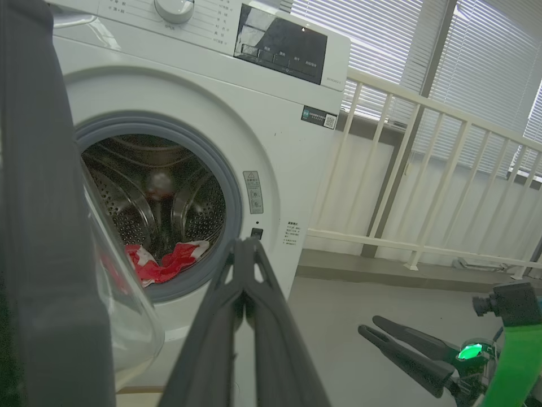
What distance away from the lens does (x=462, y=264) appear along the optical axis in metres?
1.900

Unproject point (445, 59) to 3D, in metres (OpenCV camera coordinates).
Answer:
(0.963, -0.800, 1.595)

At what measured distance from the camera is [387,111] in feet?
4.984

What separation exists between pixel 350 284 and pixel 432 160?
33.93 inches

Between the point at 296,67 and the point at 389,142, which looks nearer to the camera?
the point at 296,67

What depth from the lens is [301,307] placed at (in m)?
1.124

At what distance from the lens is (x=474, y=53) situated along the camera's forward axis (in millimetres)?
1644

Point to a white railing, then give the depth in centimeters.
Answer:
[455, 115], 156.3 centimeters

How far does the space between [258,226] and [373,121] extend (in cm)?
123.4

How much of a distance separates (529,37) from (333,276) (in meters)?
1.899

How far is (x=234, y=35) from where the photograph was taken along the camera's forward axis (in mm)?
402

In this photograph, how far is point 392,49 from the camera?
1.474m

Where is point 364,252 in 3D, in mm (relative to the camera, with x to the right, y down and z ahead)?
(567, 306, 1708)

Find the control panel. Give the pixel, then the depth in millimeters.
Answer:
(282, 44), 432 millimeters

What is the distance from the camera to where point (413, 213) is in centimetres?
170.2

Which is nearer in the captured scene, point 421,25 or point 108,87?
point 108,87

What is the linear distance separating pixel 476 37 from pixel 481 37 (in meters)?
0.042

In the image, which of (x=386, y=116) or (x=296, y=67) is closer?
(x=296, y=67)

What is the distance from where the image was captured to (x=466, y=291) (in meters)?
1.763
